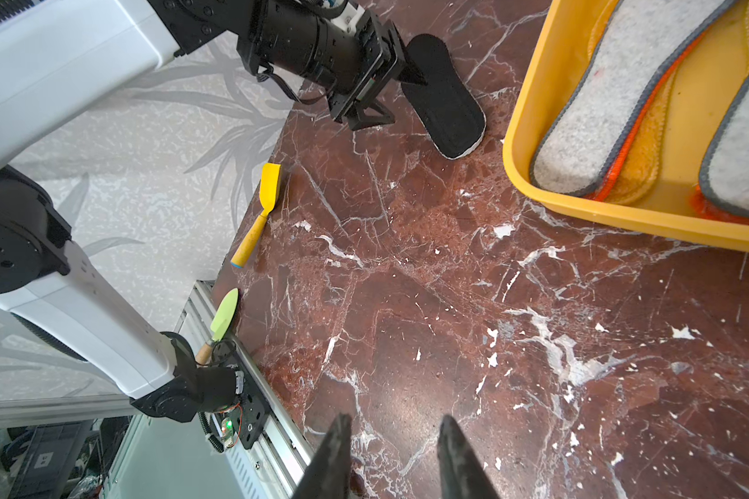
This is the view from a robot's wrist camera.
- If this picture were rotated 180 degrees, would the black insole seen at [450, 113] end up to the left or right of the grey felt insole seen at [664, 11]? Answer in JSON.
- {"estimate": "right"}
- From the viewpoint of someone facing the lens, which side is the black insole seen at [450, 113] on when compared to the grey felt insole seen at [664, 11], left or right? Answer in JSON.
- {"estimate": "right"}
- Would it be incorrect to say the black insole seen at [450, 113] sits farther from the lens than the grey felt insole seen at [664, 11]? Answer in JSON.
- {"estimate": "no"}
